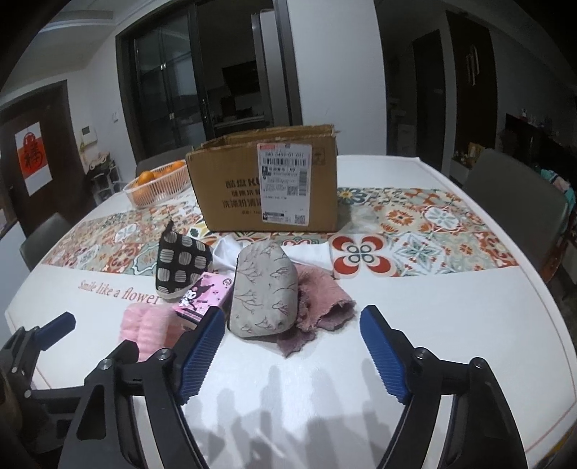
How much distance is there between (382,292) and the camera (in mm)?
236

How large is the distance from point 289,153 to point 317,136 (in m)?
0.043

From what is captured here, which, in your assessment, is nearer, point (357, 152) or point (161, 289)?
point (161, 289)

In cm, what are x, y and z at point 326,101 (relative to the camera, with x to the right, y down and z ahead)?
(22.8, -95.8, 121.4)

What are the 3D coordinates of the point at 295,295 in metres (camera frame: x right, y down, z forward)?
(0.003, 0.041, 0.193)

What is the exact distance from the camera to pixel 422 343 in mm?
175

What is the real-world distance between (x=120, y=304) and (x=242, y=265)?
21.7 cm

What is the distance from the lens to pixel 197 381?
73 millimetres

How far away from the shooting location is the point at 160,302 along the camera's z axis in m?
0.258

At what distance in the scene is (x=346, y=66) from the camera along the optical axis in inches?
40.94

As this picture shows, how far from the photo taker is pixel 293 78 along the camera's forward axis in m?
1.142

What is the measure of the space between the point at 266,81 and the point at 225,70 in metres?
2.188

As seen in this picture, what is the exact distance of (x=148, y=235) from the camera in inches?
16.37

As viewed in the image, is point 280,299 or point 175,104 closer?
point 280,299

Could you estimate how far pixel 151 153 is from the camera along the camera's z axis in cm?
164.7

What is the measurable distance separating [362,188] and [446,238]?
229 mm

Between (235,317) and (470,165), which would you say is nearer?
(235,317)

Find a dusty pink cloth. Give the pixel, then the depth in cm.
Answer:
[320, 301], 21.0 cm
